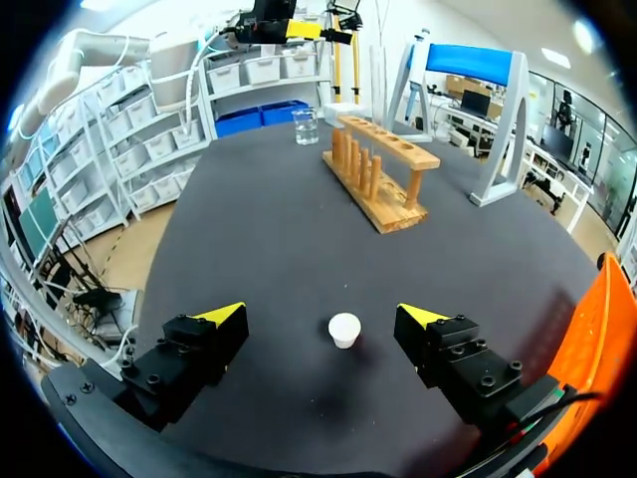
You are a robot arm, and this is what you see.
1. The spot at pixel <207, 103> or the spot at pixel <258, 364>, which one's closer? Format: JSON
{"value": "spot at pixel <258, 364>"}
2. The spot at pixel <480, 140> or the spot at pixel <358, 272>, which one's closer? Format: JSON
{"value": "spot at pixel <358, 272>"}
3. The spot at pixel <391, 341> or the spot at pixel <313, 159>, which one's closer? Format: JSON
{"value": "spot at pixel <391, 341>"}
4. Give me the range from the camera to the spot at pixel <463, 149>. I need it in inches. Format: JSON
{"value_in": 90}
5. I'm wondering how far the spot at pixel <358, 272> is from the spot at pixel <391, 341>. I need it in inches. Format: JSON
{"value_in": 3}
6. If you measured straight from the spot at pixel <207, 103> to the spot at pixel <313, 159> with a ruler, what would you get, in inches? Format: JSON
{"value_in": 66}
7. how far between the spot at pixel <463, 149> and the spot at pixel <480, 140>
I need it in inches. Format: JSON
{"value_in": 20}
